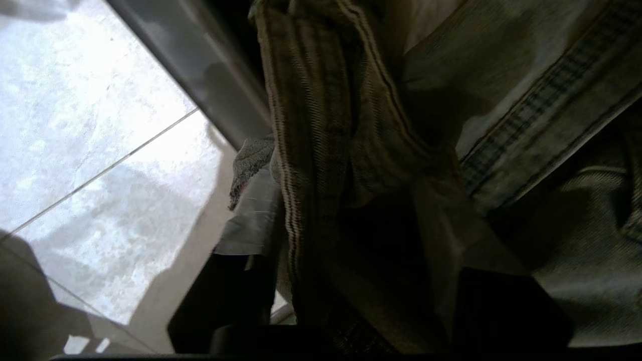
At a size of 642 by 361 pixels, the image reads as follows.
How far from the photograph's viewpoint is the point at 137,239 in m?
0.525

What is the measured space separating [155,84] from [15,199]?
0.842ft

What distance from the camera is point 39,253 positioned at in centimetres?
48.5

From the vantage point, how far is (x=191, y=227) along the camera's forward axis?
54.6 cm

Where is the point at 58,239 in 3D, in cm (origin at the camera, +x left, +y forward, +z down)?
(40.4, 48.7, 9.0)

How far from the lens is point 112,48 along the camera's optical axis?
43.3 cm

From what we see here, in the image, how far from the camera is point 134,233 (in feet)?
1.707

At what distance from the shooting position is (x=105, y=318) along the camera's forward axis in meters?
0.550

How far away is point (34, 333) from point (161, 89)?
1.486ft

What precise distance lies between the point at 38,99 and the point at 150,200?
195 millimetres

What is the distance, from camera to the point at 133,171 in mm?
490

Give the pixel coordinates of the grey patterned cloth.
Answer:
(350,150)

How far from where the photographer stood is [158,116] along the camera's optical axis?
18.78 inches

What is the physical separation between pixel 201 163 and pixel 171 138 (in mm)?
57

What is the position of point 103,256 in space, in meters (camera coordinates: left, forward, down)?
(0.355, 0.517, 0.123)
